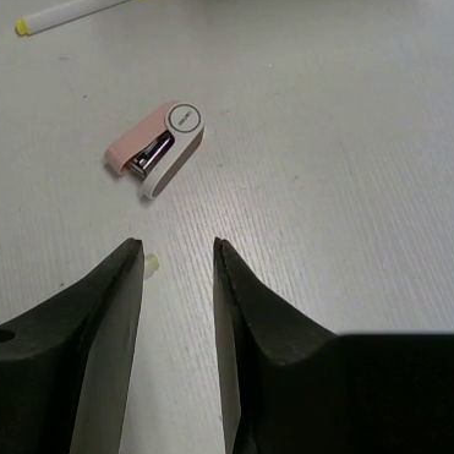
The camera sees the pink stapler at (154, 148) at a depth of 31.2 cm.
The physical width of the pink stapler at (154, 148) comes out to 3.9 cm.
